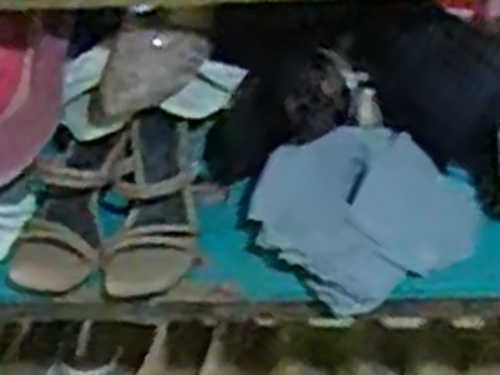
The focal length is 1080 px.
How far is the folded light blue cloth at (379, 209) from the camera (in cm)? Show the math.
Edges: (285, 144), (427, 275)
True size ≈ 17.9 cm
Apparent size = sqrt((427 - 285)^2 + (275 - 144)^2) = 193 px
Distance from the camera = focal length * true size / apparent size = 1080 * 17.9 / 193 = 100.2 cm
